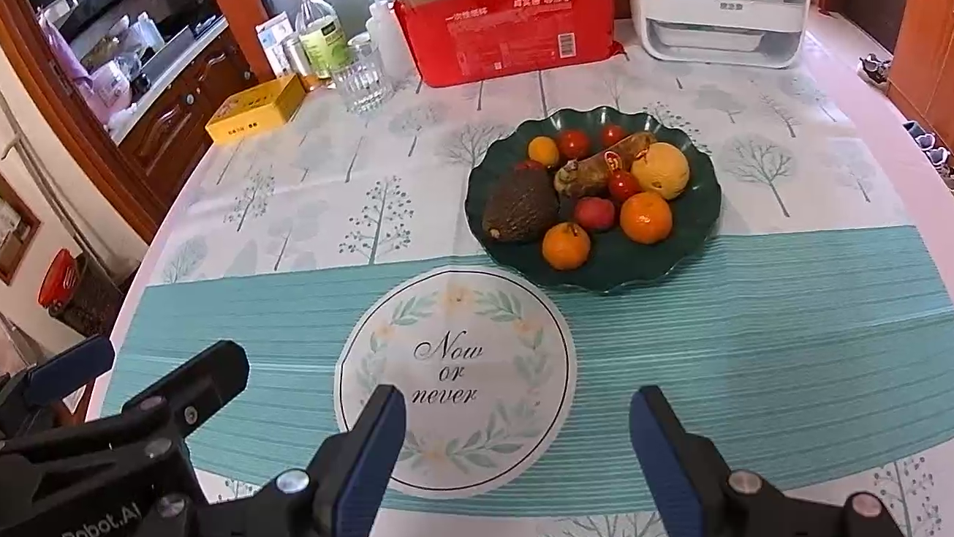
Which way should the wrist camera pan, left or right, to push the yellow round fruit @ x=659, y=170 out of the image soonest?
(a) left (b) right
a
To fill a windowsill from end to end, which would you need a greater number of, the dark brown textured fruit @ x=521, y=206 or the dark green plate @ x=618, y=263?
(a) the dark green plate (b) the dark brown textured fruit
b
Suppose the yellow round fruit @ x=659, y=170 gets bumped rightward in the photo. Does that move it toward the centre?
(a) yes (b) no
b
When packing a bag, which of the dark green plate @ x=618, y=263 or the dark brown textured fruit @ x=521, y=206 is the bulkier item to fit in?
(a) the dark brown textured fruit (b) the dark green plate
b
